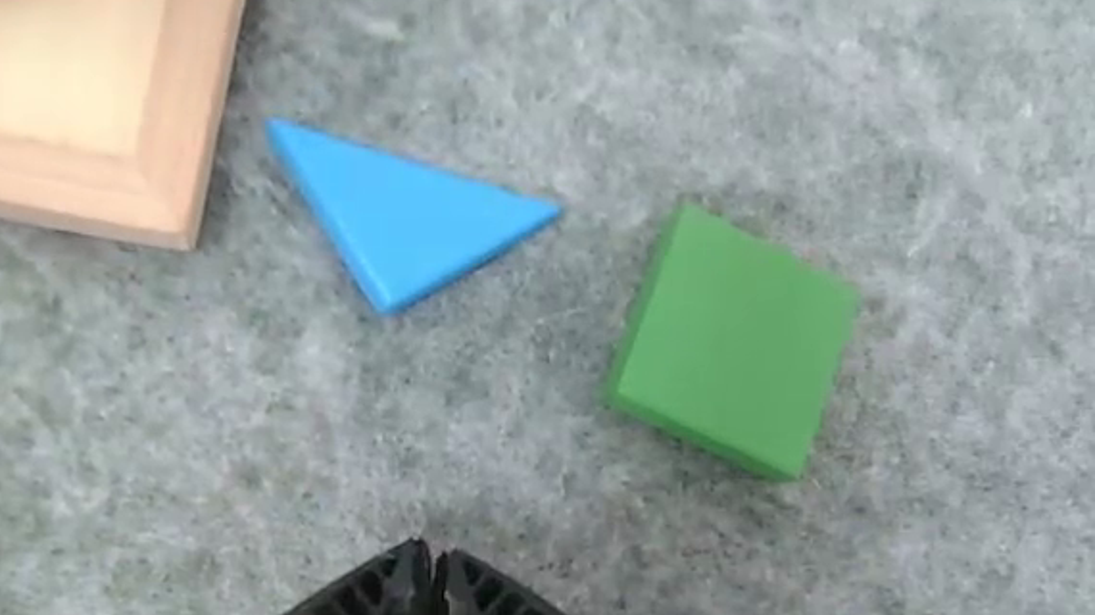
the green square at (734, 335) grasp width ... 0.036 metres
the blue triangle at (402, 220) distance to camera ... 0.136 metres
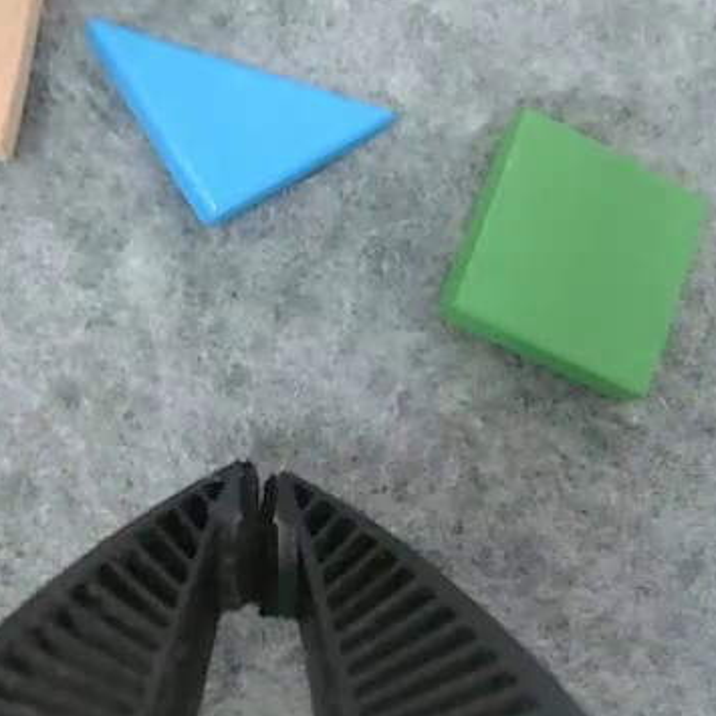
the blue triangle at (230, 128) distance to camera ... 0.136 metres
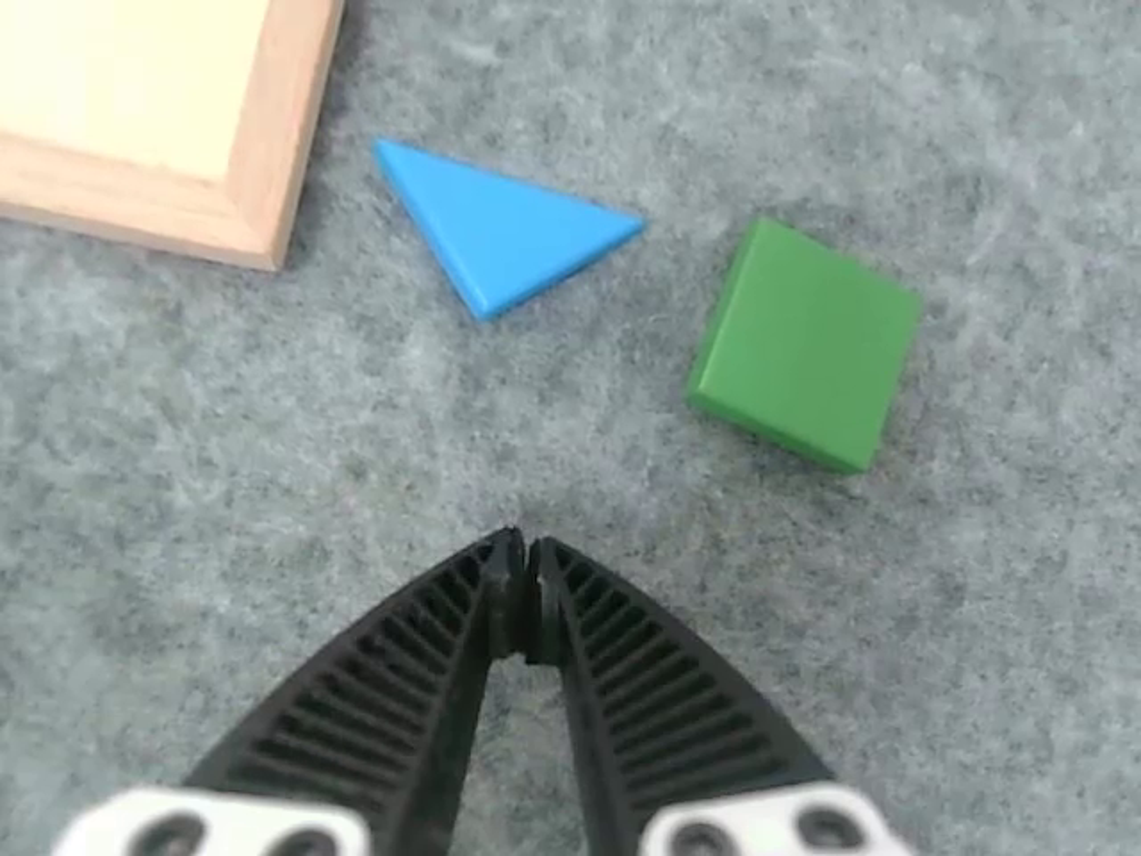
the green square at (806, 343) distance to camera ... 0.143 metres
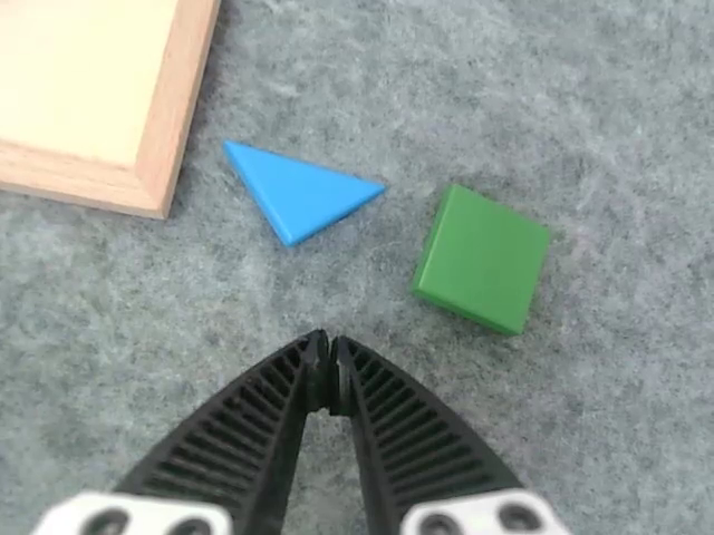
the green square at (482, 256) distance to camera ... 0.152 metres
